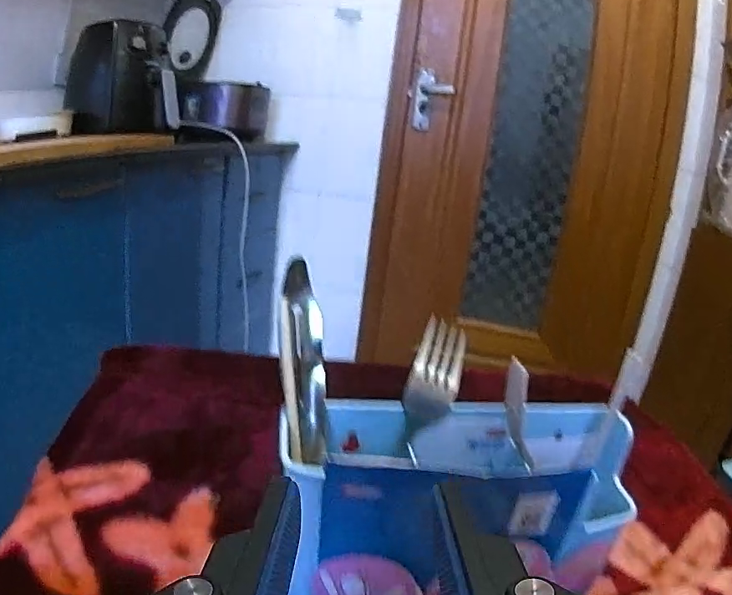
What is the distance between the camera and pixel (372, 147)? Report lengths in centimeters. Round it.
148 cm
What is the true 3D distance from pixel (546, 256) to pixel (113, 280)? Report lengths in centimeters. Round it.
116 cm
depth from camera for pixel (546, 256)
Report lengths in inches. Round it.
57 in
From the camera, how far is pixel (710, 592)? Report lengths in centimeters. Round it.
26 cm
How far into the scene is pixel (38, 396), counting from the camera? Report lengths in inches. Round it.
26 in
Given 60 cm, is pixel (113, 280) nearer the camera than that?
No
